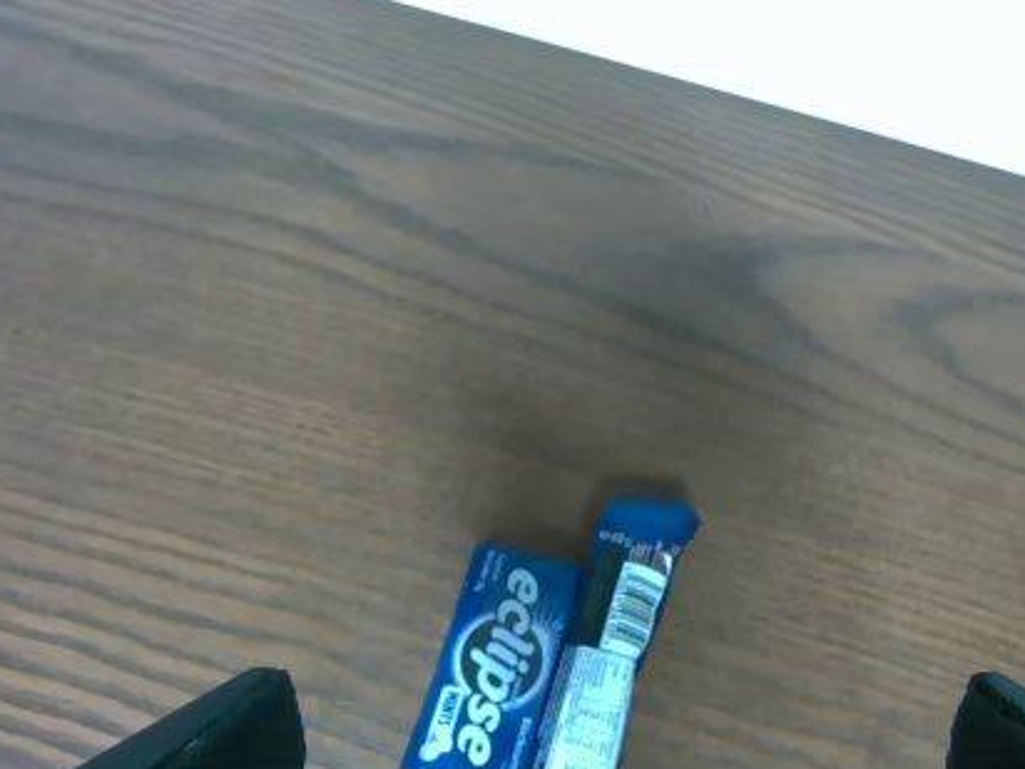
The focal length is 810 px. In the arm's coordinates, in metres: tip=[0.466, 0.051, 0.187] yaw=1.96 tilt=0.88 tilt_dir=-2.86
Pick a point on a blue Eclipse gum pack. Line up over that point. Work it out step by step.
Blue Eclipse gum pack: pixel (473, 737)
Spot straight below the gripper: (544, 757)
Error right in the image ≈ -0.021 m
Error up in the image ≈ 0.006 m
Image right, in the arm's axes = (cos(yaw), sin(yaw)) = (cos(1.96), sin(1.96)) = (-0.379, 0.925)
Image up, in the arm's axes = (-sin(yaw), cos(yaw)) = (-0.925, -0.379)
Move = error right × image right + error up × image up = -0.021 × (-0.379, 0.925) + 0.006 × (-0.925, -0.379) = (0.002, -0.022) m
New position = tip + move = (0.466, 0.051) + (0.002, -0.022) = (0.468, 0.029) m
Distance to move = √(0.002² + (-0.022)²) = 0.022 m
Already lined up (within 0.02 m)? 0.022 ≥ 0.02, so no
